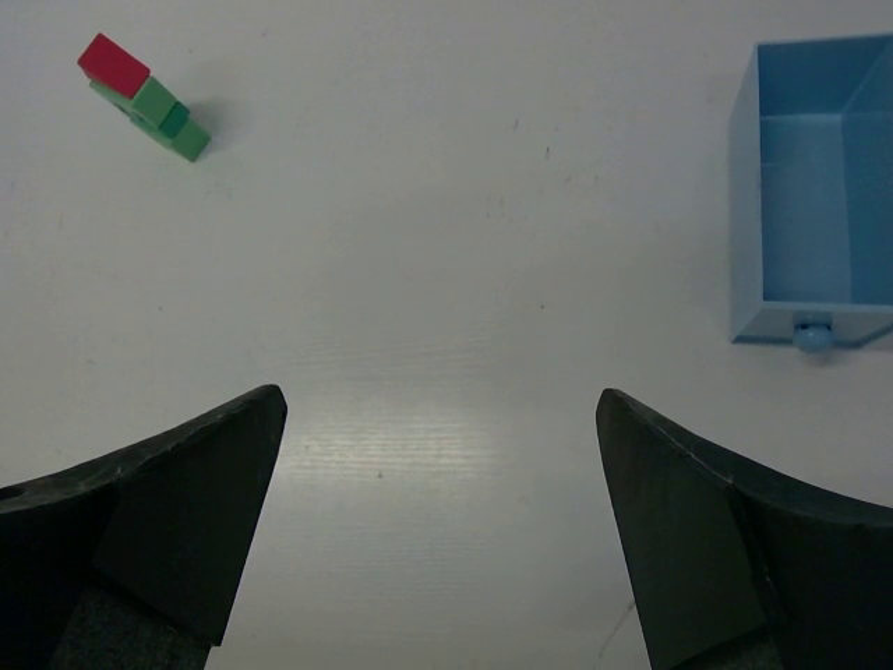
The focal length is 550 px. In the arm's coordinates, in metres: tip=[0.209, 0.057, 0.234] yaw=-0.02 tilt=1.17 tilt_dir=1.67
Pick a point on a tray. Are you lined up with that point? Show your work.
Tray: at (816, 182)
Where the gripper would land, going straight down: (540, 455)
Gap right in the picture: about 0.184 m
Gap up in the picture: about 0.167 m
Picture right, in the arm's axes = (cos(yaw), sin(yaw)) = (cos(-0.02), sin(-0.02)) = (1.000, -0.020)
Picture up, in the arm's axes = (-sin(yaw), cos(yaw)) = (0.020, 1.000)
Move = gap right * picture right + gap up * picture up = 0.184 * (1.000, -0.020) + 0.167 * (0.020, 1.000) = (0.187, 0.163) m
New position = tip + move = (0.209, 0.057) + (0.187, 0.163) = (0.396, 0.220) m
Distance to move = sqrt(0.187^2 + 0.163^2) = 0.248 m
Lined up (within 0.02 m)? 0.248 >= 0.02, so no
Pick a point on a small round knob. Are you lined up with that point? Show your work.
Small round knob: at (809, 335)
Where the gripper would land, going straight down: (540, 455)
Gap right in the picture: about 0.155 m
Gap up in the picture: about 0.060 m
Picture right, in the arm's axes = (cos(yaw), sin(yaw)) = (cos(-0.02), sin(-0.02)) = (1.000, -0.020)
Picture up, in the arm's axes = (-sin(yaw), cos(yaw)) = (0.020, 1.000)
Move = gap right * picture right + gap up * picture up = 0.155 * (1.000, -0.020) + 0.060 * (0.020, 1.000) = (0.156, 0.057) m
New position = tip + move = (0.209, 0.057) + (0.156, 0.057) = (0.365, 0.114) m
Distance to move = sqrt(0.156^2 + 0.057^2) = 0.166 m
Lined up (within 0.02 m)? 0.166 >= 0.02, so no
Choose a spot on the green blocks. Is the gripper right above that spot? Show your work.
Green blocks: at (168, 116)
Where the gripper would land, going straight down: (540, 455)
Gap right in the picture: about -0.295 m
Gap up in the picture: about 0.276 m
Picture right, in the arm's axes = (cos(yaw), sin(yaw)) = (cos(-0.02), sin(-0.02)) = (1.000, -0.020)
Picture up, in the arm's axes = (-sin(yaw), cos(yaw)) = (0.020, 1.000)
Move = gap right * picture right + gap up * picture up = -0.295 * (1.000, -0.020) + 0.276 * (0.020, 1.000) = (-0.289, 0.282) m
New position = tip + move = (0.209, 0.057) + (-0.289, 0.282) = (-0.080, 0.339) m
Distance to move = sqrt((-0.289)^2 + 0.282^2) = 0.404 m
Lined up (within 0.02 m)? 0.404 >= 0.02, so no
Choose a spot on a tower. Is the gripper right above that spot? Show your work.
Tower: at (147, 98)
Where the gripper would land, going straight down: (540, 455)
Gap right in the picture: about -0.295 m
Gap up in the picture: about 0.276 m
Picture right, in the arm's axes = (cos(yaw), sin(yaw)) = (cos(-0.02), sin(-0.02)) = (1.000, -0.020)
Picture up, in the arm's axes = (-sin(yaw), cos(yaw)) = (0.020, 1.000)
Move = gap right * picture right + gap up * picture up = -0.295 * (1.000, -0.020) + 0.276 * (0.020, 1.000) = (-0.289, 0.282) m
New position = tip + move = (0.209, 0.057) + (-0.289, 0.282) = (-0.080, 0.339) m
Distance to move = sqrt((-0.289)^2 + 0.282^2) = 0.404 m
Lined up (within 0.02 m)? 0.404 >= 0.02, so no
